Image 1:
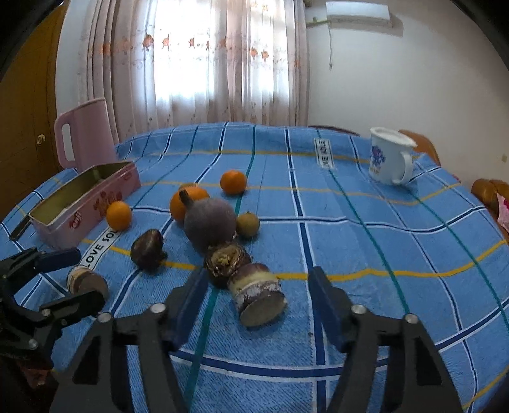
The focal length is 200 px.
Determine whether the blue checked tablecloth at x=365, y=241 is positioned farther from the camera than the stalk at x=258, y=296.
Yes
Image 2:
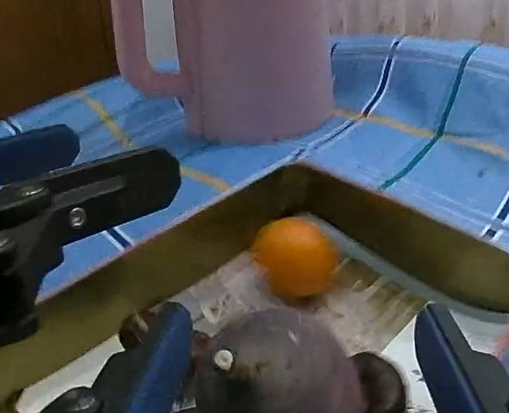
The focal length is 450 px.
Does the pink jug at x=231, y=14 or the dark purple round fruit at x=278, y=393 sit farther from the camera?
Looks like the pink jug.
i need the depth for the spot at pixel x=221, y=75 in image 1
116 cm or so.
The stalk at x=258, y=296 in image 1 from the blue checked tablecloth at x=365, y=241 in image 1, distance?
14 cm
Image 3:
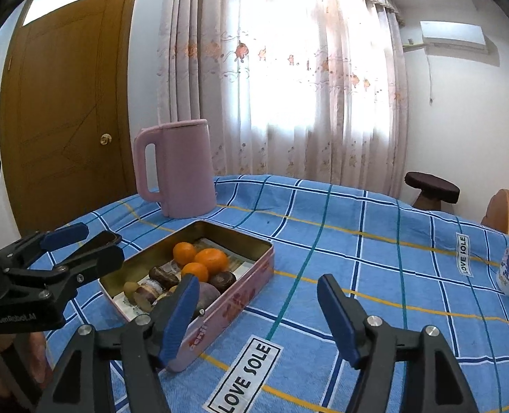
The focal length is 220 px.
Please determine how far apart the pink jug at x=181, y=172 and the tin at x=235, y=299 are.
I get 32 cm.
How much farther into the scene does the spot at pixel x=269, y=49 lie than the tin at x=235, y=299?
80 cm.
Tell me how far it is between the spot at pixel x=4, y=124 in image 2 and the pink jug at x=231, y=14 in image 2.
26 cm or so.
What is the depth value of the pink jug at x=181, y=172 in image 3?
Somewhere near 44 cm.
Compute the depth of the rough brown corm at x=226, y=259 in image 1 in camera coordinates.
14 cm or so.
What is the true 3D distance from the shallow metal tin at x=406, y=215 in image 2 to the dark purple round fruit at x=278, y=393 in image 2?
12 cm or so.
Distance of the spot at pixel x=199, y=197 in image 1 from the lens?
The spot at pixel x=199, y=197 in image 1 sits about 20 cm away.
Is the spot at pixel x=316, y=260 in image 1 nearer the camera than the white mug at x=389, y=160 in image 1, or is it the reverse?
The spot at pixel x=316, y=260 in image 1 is closest.
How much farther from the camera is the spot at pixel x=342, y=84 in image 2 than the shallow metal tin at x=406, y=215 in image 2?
Just about 23 cm.
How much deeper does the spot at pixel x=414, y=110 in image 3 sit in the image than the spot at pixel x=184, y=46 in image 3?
96 cm.
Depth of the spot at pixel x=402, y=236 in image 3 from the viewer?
It's about 33 cm away.
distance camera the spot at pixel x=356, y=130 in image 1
Roughly 201 cm.
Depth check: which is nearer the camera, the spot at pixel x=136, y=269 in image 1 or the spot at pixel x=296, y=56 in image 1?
The spot at pixel x=136, y=269 in image 1 is closer to the camera.
